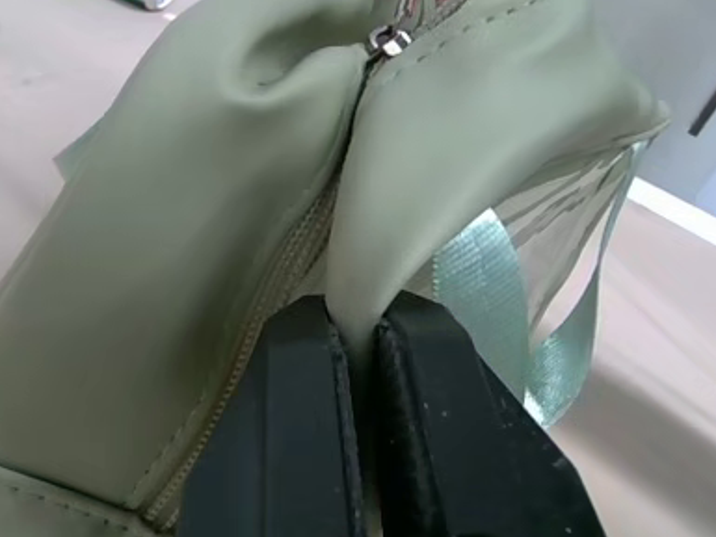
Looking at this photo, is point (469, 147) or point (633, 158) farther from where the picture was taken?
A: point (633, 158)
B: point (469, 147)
A
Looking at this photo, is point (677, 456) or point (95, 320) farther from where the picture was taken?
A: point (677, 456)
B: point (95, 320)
A
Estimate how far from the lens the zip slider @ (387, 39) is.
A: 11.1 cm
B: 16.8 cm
A
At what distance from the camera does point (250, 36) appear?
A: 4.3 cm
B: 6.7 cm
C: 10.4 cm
C
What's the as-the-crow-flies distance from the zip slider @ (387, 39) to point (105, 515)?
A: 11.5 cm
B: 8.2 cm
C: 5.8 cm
B
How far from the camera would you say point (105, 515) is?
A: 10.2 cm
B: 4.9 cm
A
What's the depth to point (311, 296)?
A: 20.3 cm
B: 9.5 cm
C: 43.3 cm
B
